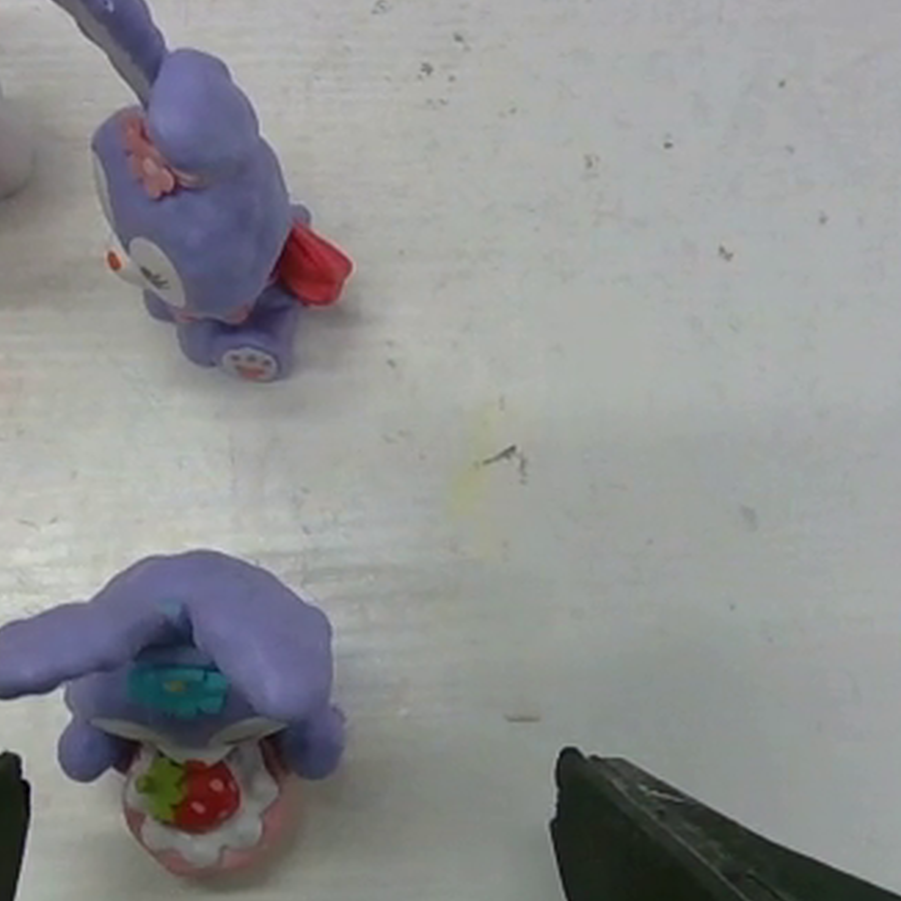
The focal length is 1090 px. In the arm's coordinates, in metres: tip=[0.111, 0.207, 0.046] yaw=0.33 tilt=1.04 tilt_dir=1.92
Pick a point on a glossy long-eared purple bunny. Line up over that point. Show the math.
Glossy long-eared purple bunny: pixel (172, 681)
Spot straight below the gripper: (276, 736)
Error right in the image ≈ -0.013 m
Error up in the image ≈ 0.006 m
Image right, in the arm's axes = (cos(yaw), sin(yaw)) = (cos(0.33), sin(0.33)) = (0.946, 0.324)
Image up, in the arm's axes = (-sin(yaw), cos(yaw)) = (-0.324, 0.946)
Move = error right × image right + error up × image up = -0.013 × (0.946, 0.324) + 0.006 × (-0.324, 0.946) = (-0.014, 0.001) m
New position = tip + move = (0.111, 0.207) + (-0.014, 0.001) = (0.097, 0.208) m
Distance to move = √((-0.014)² + 0.001²) = 0.014 m
Lined up to begin with (within 0.02 m)? 0.014 < 0.02, so yes
